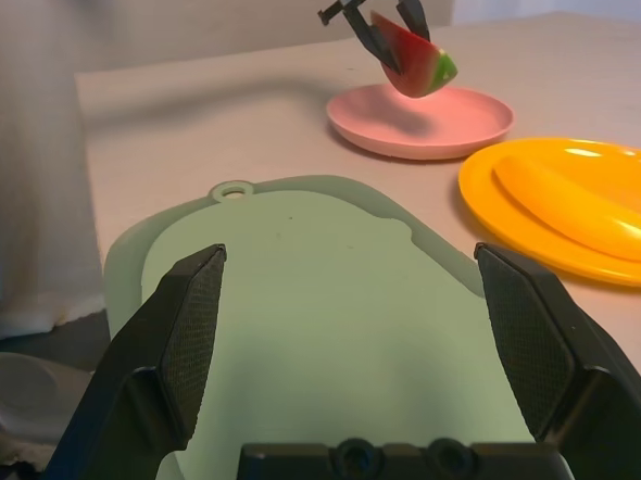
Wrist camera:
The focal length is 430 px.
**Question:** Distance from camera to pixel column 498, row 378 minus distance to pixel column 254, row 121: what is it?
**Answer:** -25.5cm.

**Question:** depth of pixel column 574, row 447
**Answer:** 8.2cm.

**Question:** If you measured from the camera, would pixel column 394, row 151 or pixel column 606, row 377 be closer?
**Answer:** Pixel column 606, row 377.

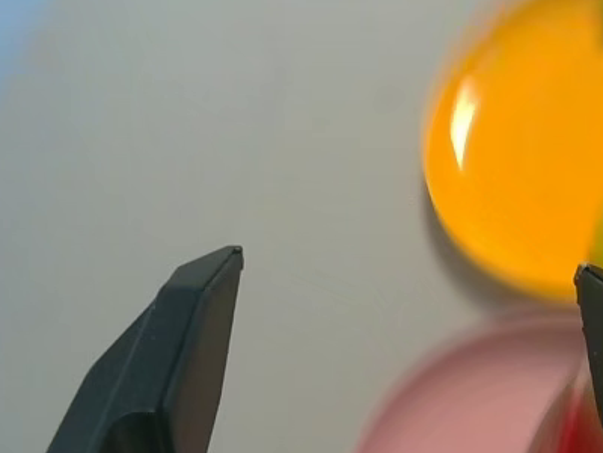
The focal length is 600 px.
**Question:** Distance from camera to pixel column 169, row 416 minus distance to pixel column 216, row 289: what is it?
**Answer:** -2.6cm.

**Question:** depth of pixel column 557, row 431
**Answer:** 23.2cm.

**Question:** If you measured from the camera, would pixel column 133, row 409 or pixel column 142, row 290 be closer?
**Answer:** Pixel column 133, row 409.

